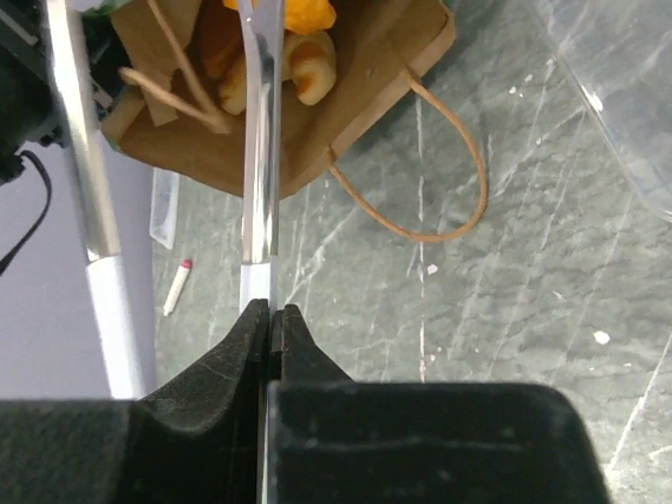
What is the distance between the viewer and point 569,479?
0.032m

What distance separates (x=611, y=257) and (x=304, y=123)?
21.9 centimetres

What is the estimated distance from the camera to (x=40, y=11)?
10.28 inches

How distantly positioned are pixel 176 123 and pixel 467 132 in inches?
7.30

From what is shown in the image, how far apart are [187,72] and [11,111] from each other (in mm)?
106

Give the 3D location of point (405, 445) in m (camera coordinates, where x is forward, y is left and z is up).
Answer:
(0.032, -0.004, -0.012)

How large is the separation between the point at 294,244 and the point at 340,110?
15.4 centimetres

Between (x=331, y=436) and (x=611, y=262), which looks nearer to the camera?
(x=331, y=436)

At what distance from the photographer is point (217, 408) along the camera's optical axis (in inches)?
2.82

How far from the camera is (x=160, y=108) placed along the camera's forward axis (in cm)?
31.0

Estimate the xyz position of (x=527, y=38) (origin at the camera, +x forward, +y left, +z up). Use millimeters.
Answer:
(297, -107, 121)

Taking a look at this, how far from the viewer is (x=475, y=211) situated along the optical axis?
326 millimetres

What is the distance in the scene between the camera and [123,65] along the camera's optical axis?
29.3 centimetres

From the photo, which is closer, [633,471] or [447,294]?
[633,471]

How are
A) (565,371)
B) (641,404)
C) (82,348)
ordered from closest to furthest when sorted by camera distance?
(641,404)
(565,371)
(82,348)

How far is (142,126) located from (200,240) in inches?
12.35

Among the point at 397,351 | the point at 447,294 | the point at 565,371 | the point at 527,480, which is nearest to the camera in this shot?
the point at 527,480

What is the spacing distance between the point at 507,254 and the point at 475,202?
39mm

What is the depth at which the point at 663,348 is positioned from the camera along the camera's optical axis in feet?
0.825

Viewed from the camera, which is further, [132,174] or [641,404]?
[132,174]

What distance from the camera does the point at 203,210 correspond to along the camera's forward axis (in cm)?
60.8

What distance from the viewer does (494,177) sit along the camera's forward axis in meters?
0.316

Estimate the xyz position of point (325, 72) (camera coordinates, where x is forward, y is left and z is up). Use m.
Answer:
(0.355, 0.008, 0.124)
